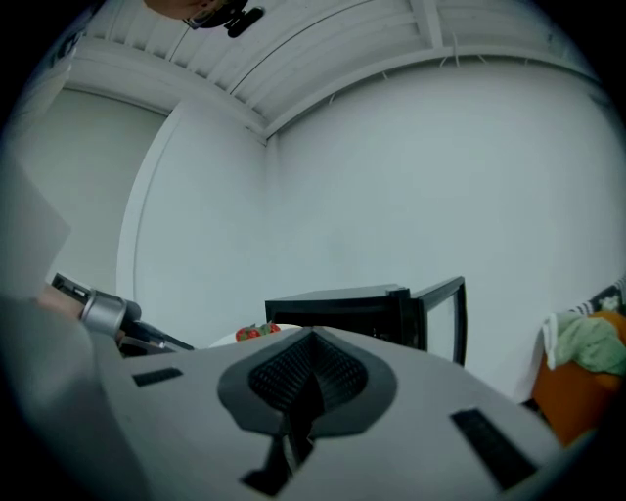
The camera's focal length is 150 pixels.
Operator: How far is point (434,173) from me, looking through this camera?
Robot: About 0.661 m
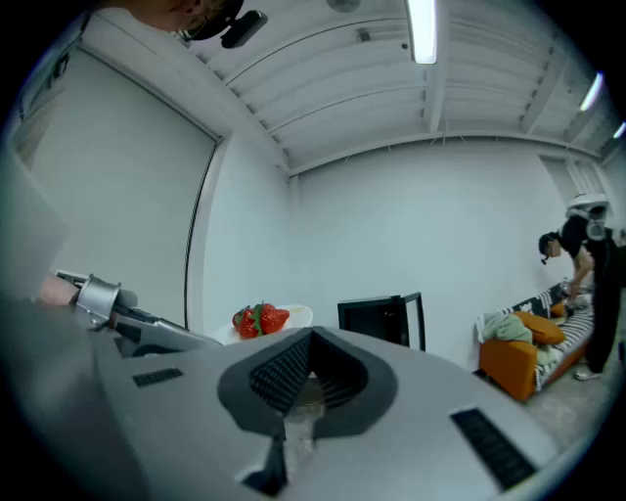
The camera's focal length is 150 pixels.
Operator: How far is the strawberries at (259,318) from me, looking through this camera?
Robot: About 0.167 m
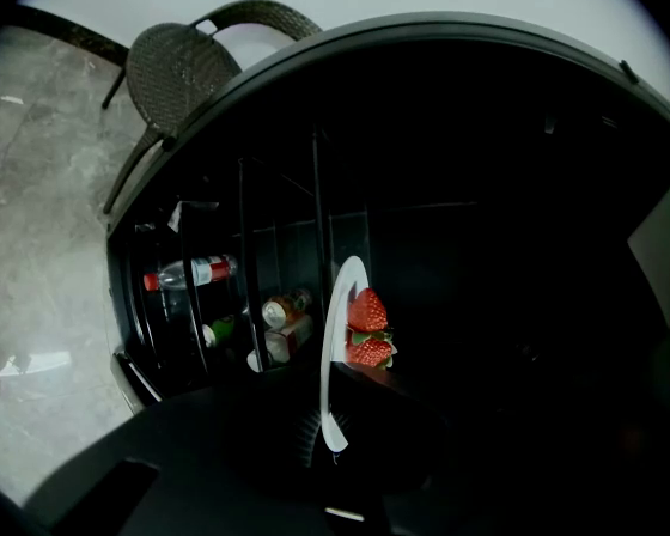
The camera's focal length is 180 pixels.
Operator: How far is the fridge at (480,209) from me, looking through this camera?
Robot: About 0.276 m
